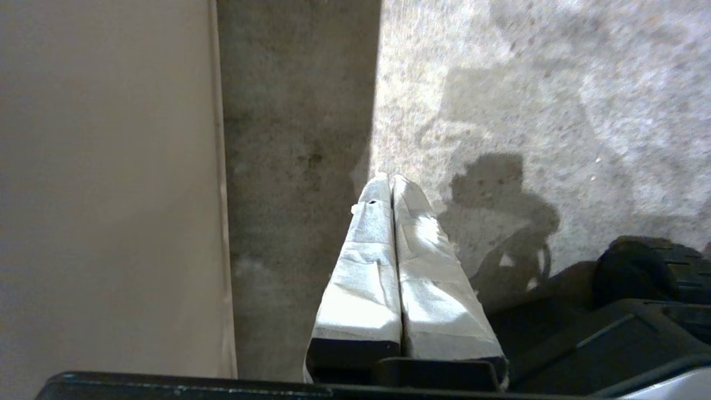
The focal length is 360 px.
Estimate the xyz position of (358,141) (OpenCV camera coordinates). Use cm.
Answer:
(0.5, -8.3, 45.9)

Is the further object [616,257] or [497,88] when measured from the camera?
[616,257]

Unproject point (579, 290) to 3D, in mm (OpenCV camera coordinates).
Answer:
(320, 120, 507)

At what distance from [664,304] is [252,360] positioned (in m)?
0.543

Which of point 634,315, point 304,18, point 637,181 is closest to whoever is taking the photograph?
point 634,315

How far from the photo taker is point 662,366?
25.2 centimetres

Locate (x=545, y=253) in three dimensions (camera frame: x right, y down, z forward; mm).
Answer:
(262, 64, 491)

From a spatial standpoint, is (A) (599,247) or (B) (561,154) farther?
(A) (599,247)

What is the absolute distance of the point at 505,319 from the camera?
494 millimetres

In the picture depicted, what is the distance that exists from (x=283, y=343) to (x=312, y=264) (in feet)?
0.496

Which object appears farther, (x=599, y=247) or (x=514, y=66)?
(x=599, y=247)

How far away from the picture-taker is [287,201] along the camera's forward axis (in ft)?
1.613

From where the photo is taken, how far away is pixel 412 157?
46.2 cm

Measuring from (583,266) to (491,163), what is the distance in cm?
20.2

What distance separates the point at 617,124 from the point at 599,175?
2.56 inches

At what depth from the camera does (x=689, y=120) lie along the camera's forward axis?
0.423m

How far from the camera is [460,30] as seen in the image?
0.410 m

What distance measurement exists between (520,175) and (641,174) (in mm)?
148

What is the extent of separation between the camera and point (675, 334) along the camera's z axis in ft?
0.873

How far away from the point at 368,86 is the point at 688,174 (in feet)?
1.355

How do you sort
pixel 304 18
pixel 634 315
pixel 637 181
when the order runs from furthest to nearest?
1. pixel 637 181
2. pixel 304 18
3. pixel 634 315

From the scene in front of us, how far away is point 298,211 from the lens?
1.626 ft

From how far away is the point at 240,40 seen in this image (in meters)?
0.428
